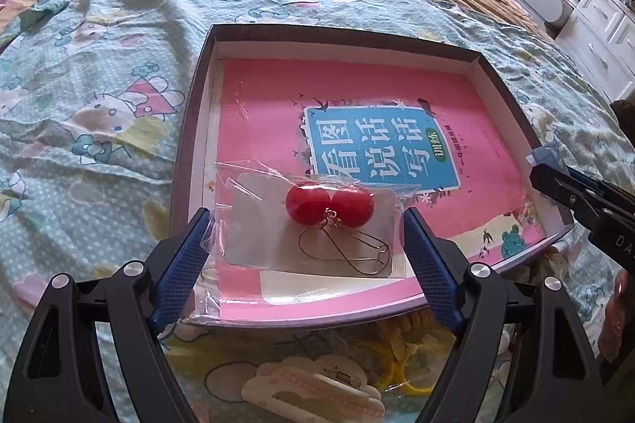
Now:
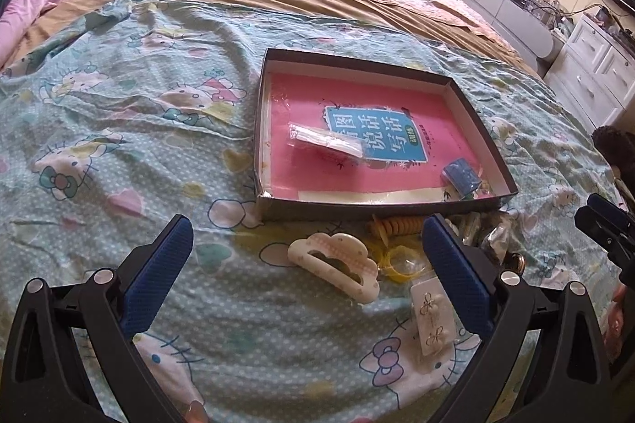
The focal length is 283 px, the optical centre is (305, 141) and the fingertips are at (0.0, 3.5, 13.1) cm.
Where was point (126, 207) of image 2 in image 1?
[30, 302]
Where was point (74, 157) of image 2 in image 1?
out of view
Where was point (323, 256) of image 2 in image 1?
[298, 398]
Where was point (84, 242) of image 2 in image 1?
[7, 338]
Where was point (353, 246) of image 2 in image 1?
[345, 386]
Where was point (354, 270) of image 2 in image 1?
[348, 412]
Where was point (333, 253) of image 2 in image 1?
[313, 393]
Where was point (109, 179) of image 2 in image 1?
[11, 259]
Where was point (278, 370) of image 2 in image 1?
out of view
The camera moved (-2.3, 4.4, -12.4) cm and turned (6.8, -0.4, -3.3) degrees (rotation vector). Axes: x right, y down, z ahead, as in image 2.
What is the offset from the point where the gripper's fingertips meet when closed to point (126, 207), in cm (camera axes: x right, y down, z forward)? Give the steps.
Match in image 1: (30, 302)
Lens distortion: too large to triangulate
Depth ≈ 20.3 cm
Right of the camera ≈ -15.5 cm
Down from the camera ≈ 5.7 cm
Offset = (right, down, depth) - fingertips = (-15.5, 5.7, 20.3) - (0.0, 3.5, 13.1) = (-15.5, 2.2, 7.2) cm
Between the fingers? no
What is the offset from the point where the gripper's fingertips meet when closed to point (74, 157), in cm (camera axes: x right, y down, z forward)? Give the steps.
Match in image 1: out of view, so can't triangulate
Depth ≈ 21.7 cm
Right of the camera ≈ -23.7 cm
Down from the camera ≈ 1.6 cm
Offset = (right, down, depth) - fingertips = (-23.7, 1.6, 21.7) - (0.0, 3.5, 13.1) = (-23.7, -1.9, 8.6) cm
Between the fingers? no
